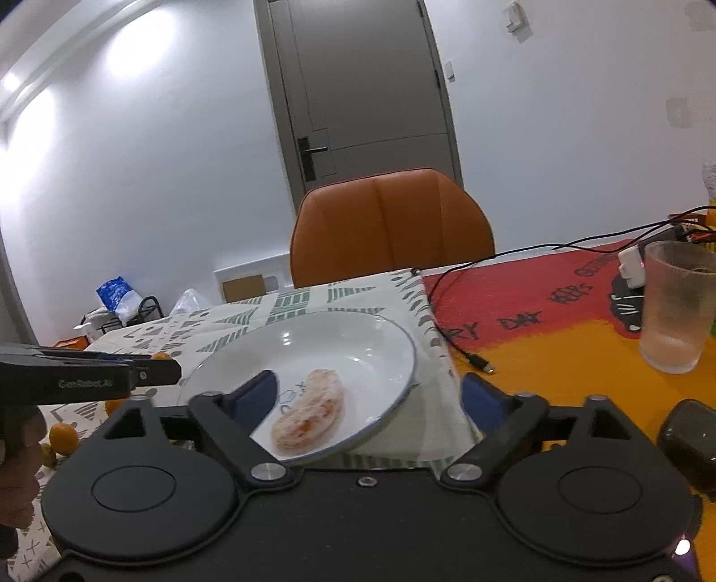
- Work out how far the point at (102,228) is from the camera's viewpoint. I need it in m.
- Depth: 1.608 m.
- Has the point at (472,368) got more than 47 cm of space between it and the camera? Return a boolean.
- False
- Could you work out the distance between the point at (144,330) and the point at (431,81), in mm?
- 1682 mm or so.
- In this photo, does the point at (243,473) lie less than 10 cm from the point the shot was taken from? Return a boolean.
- True
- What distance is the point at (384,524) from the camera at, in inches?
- Maybe 1.7 in.
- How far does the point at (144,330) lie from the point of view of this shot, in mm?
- It's about 527 mm away.
